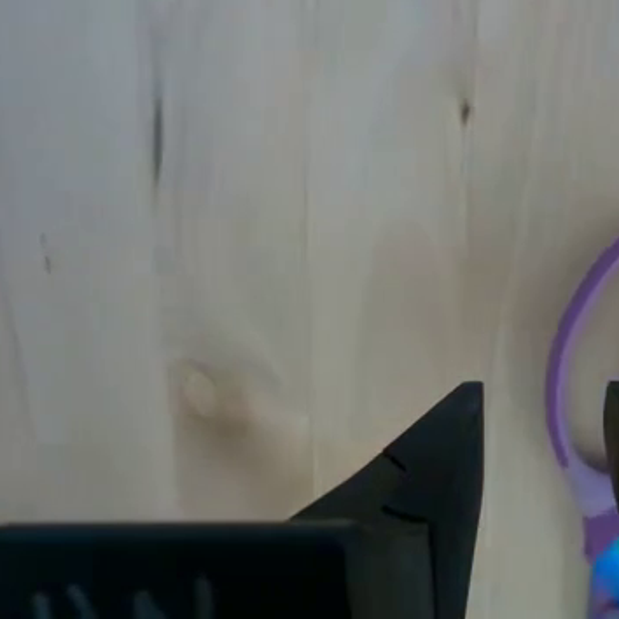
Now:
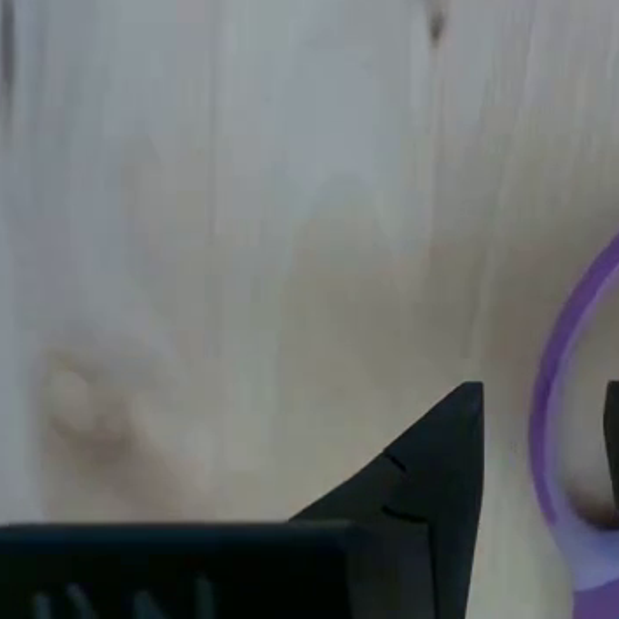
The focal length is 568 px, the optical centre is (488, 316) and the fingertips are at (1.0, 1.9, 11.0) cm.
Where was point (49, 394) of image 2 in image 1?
[185, 389]
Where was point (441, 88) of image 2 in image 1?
[470, 157]
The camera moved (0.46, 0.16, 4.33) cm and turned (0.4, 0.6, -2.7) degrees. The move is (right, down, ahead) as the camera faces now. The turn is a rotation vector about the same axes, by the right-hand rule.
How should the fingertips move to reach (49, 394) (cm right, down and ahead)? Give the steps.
Same point in image 1: (185, 389)
Lens distortion: small
Corrected for the turn = (185, 389) rotated by (-0.4, -0.6, 2.7) degrees = (174, 379)
Shift in x = 174 - 49 = 125 px
Pixels from centre = 174 - 488 = -314 px
Depth = (focal length * move right - pixels from centre * move ahead) / shift = (568 * 0.46 - (-314) * 4.33) / 125 = (261.28 - (-1359.62)) / 125 = 1620.9 / 125 = 13.0 cm
Right of the camera: about -10.2 cm
Down from the camera: about 1.8 cm
From the fingertips = (right, down, depth) - fingertips = (-10.2, 1.8, 13.0) - (1.0, 1.9, 11.0) = (-11.2, -0.1, 2.0) cm
Between the fingers? no
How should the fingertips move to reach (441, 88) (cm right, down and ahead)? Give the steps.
Same point in image 1: (470, 157)
Lens distortion: small
Corrected for the turn = (470, 157) rotated by (-0.4, -0.6, 2.7) degrees = (471, 160)
Shift in y = 160 - 88 = 72 px
Pixels from centre = 160 - 316 = -156 px
Depth = (focal length * move down - pixels from centre * move ahead) / shift = (568 * 0.16 - (-156) * 4.33) / 72 = (90.88 - (-675.48)) / 72 = 766.36 / 72 = 10.6 cm
Right of the camera = (x - centre x) * depth / focal length = (441 - 488) * 10.6 / 568 = -0.9 cm
Down from the camera = (y - centre y) * depth / focal length = (88 - 316) * 10.6 / 568 = -4.3 cm
From the fingertips = (right, down, depth) - fingertips = (-0.9, -4.3, 10.6) - (1.0, 1.9, 11.0) = (-1.9, -6.2, -0.4) cm
Between the fingers? no
